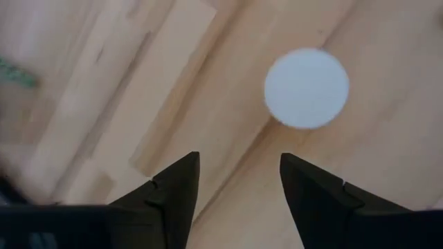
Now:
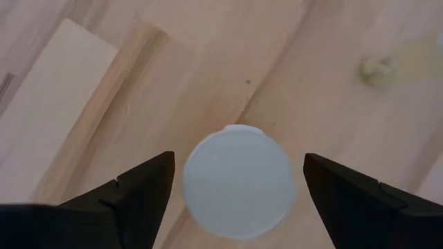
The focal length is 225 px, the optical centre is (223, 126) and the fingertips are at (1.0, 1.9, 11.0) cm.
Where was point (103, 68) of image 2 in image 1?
[206, 24]
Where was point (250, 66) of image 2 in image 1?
[322, 18]
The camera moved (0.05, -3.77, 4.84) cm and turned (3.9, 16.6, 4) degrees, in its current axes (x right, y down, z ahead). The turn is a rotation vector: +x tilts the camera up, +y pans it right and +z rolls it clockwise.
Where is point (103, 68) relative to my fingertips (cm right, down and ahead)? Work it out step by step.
In image 1: (206, 24)
Lens distortion: small
Corrected for the turn = (206, 24) rotated by (-3.9, -16.6, -4) degrees = (131, 39)
Parallax in y = 39 - 68 = -29 px
Pixels from centre = 39 - 126 = -87 px
Depth = (focal length * move down - pixels from centre * move ahead) / parallax = (225 * (-3.77) - (-87) * 4.84) / (-29) = (-848.25 - (-421.08)) / (-29) = -427.17 / (-29) = 14.7 cm
Right of the camera = (x - centre x) * depth / focal length = (103 - 223) * 14.7 / 225 = -7.8 cm
Down from the camera = (y - centre y) * depth / focal length = (68 - 126) * 14.7 / 225 = -3.8 cm
Offset = (right, down, depth) - fingertips = (-7.8, -3.8, 14.7) - (1.0, 1.9, 11.0) = (-8.8, -5.7, 3.7) cm
Between the fingers? no
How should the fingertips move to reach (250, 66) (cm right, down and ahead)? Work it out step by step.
In image 1: (322, 18)
Lens distortion: small
Corrected for the turn = (322, 18) rotated by (-3.9, -16.6, -4) degrees = (243, 40)
Parallax in y = 40 - 66 = -26 px
Pixels from centre = 40 - 126 = -86 px
Depth = (focal length * move down - pixels from centre * move ahead) / parallax = (225 * (-3.77) - (-86) * 4.84) / (-26) = (-848.25 - (-416.24)) / (-26) = -432.01 / (-26) = 16.6 cm
Right of the camera = (x - centre x) * depth / focal length = (250 - 223) * 16.6 / 225 = 2.0 cm
Down from the camera = (y - centre y) * depth / focal length = (66 - 126) * 16.6 / 225 = -4.4 cm
Offset = (right, down, depth) - fingertips = (2.0, -4.4, 16.6) - (1.0, 1.9, 11.0) = (1.0, -6.3, 5.6) cm
Between the fingers? no
